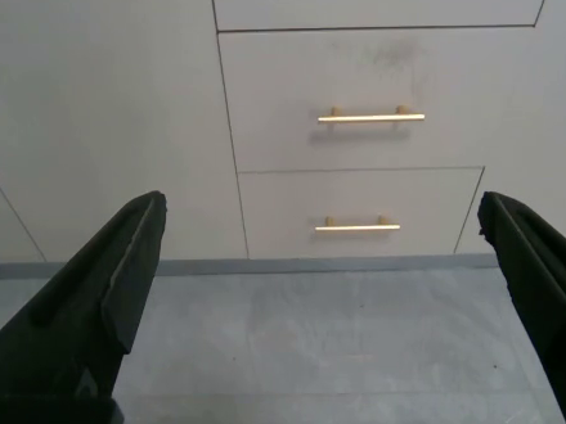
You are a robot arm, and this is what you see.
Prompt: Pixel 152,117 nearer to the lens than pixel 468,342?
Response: Yes.

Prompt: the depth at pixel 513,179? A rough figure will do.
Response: 645 mm.

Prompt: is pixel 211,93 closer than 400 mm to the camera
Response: No.

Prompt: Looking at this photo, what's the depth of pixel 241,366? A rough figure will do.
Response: 715 mm.

